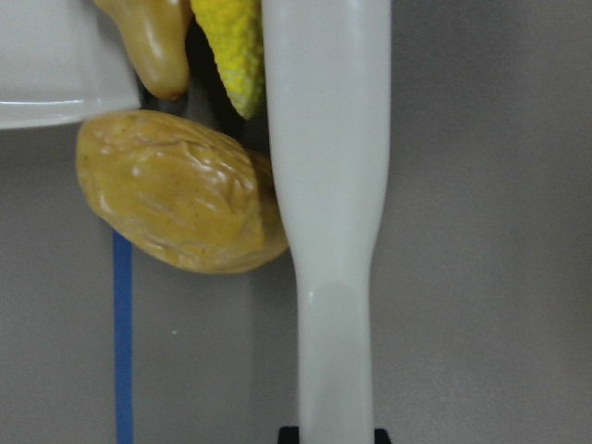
Work out how far the spot at pixel (314, 215) is from the camera's viewpoint. In cm, please.
12.3

From the camera, how far is the spot at pixel (487, 377)? In cm, please.
22.0

How far apart, point to point, are the spot at pixel (388, 280) and the spot at pixel (487, 377)? In cm, please.
7.4

From the camera, how far is the spot at pixel (388, 280)? In cm, please.
21.2

